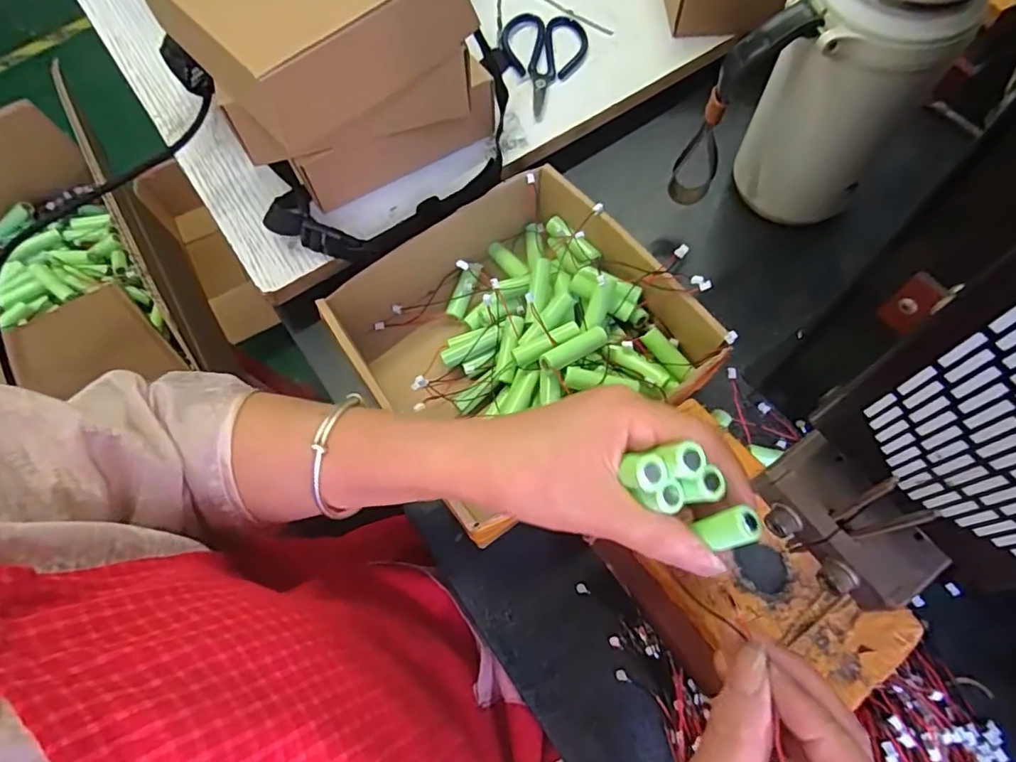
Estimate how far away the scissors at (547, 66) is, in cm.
50.4
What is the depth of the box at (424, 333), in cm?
40.0
